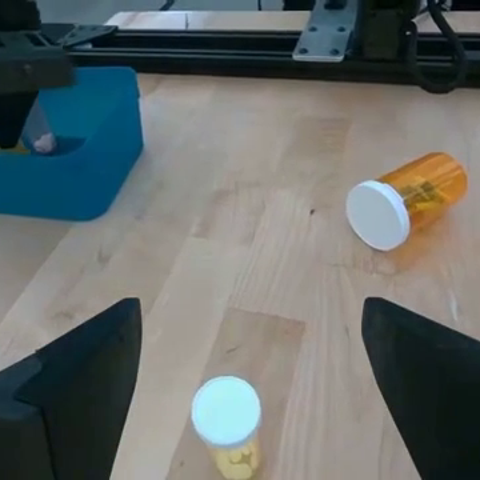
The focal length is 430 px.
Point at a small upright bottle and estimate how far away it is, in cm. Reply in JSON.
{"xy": [226, 426], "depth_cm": 15.7}
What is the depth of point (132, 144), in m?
0.363
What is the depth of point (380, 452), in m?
0.199
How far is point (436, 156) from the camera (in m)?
0.278
